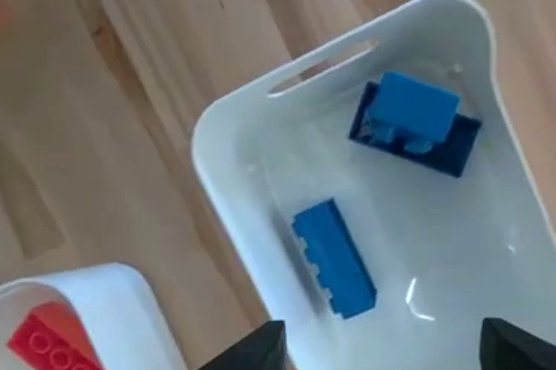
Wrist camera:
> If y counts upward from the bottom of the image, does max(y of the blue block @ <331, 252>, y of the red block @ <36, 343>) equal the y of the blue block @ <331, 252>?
Yes
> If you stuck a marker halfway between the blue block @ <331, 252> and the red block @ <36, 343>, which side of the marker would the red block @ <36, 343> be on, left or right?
Left
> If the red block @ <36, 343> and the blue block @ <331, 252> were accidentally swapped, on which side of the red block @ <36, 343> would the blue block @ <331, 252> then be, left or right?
Left
